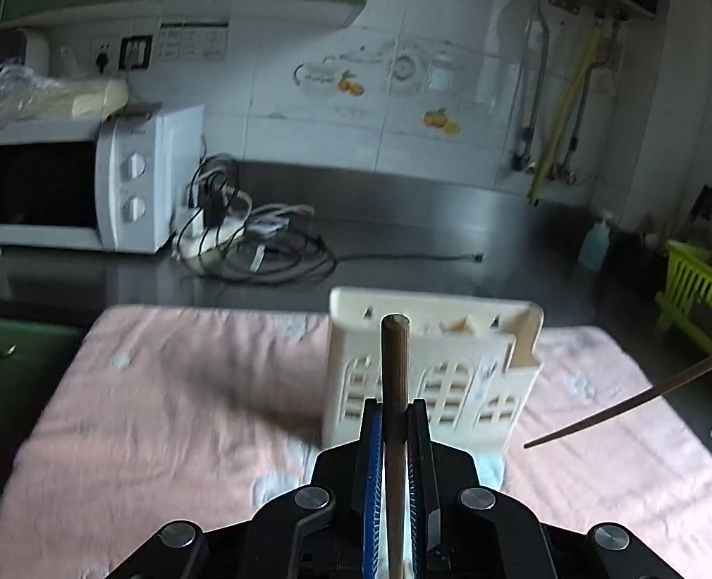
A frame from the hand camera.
Q: Please give distance of the surface at 98,82 from the surface at 292,232. Report lengths in cm.
A: ~55.5cm
Q: Which is at less depth: the surface at 106,322 or the surface at 325,184?
A: The surface at 106,322
Q: Find the depth of the surface at 98,82. Report lengths in cm.
A: ~72.1cm
Q: Tell me how far into the scene the surface at 221,319 sits, measured from the camera. Report lengths in cm.
A: ~56.0cm
Q: What's the camera depth reading for the surface at 136,143? Report lengths in cm.
A: ~62.5cm
Q: how far away is the surface at 111,299 from the camera in this shot
Report lengths in cm.
A: ~59.5cm
Q: What's the depth of the surface at 292,232 in this frame? Report lengths in cm.
A: ~92.9cm
